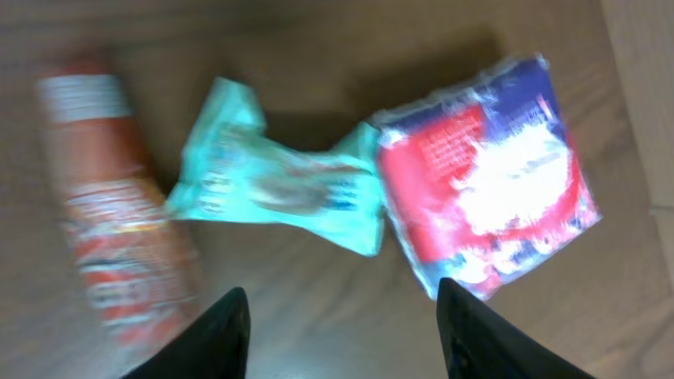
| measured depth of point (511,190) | 0.202 m |
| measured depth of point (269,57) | 0.214 m |
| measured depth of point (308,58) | 0.222 m |
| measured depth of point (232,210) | 0.172 m |
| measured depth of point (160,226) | 0.177 m |
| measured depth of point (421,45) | 0.248 m |
